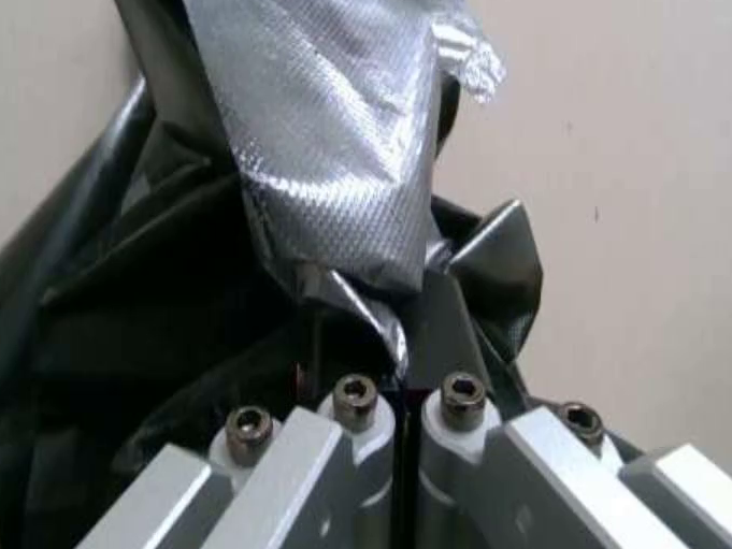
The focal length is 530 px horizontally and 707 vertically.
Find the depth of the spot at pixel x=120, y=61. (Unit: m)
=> 0.252 m
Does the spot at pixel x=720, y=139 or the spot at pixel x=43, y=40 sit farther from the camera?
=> the spot at pixel x=720, y=139
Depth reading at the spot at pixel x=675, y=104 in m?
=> 0.695 m
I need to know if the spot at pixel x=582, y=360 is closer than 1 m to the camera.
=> yes
